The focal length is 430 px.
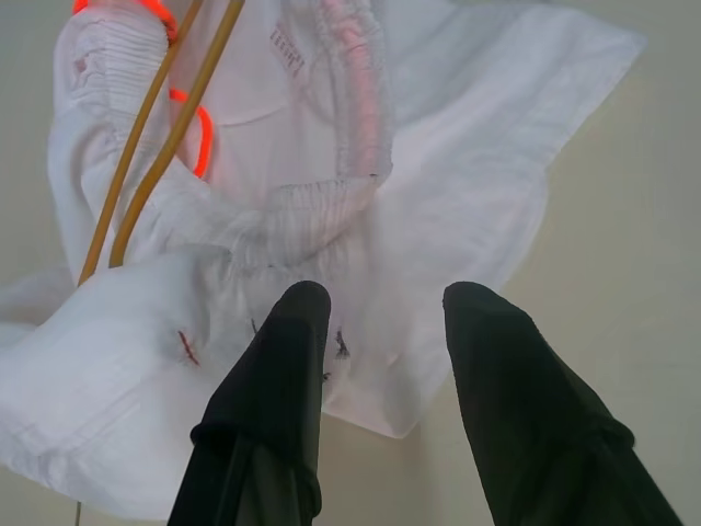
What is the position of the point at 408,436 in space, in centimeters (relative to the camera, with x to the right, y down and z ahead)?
(2.4, 7.1, 17.9)

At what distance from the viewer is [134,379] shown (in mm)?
118

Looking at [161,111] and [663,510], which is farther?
[161,111]

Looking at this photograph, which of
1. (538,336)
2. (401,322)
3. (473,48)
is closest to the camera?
(538,336)

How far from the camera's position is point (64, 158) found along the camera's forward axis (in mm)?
206

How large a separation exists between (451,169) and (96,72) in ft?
0.576

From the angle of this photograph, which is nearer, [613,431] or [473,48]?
[613,431]

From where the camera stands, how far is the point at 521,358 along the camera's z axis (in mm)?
69

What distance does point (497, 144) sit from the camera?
0.715 feet

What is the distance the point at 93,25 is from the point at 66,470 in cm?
19.4

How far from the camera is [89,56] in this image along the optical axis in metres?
0.203

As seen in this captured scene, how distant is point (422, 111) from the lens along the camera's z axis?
9.34 inches

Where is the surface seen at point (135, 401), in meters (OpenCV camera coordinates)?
(-0.058, 0.037, 0.118)

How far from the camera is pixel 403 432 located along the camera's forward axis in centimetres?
18.0

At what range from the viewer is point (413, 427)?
0.590 feet

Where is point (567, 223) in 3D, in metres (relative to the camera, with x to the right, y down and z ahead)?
(0.099, -0.019, 0.196)

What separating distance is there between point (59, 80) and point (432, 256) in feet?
0.661

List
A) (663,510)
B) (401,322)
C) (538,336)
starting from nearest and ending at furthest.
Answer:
1. (663,510)
2. (538,336)
3. (401,322)

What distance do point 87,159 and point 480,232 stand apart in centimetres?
18.9

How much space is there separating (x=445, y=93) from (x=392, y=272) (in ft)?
0.359

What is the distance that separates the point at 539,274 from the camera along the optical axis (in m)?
0.192

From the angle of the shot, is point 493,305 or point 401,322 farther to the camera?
point 401,322

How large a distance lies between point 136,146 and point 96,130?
23 mm
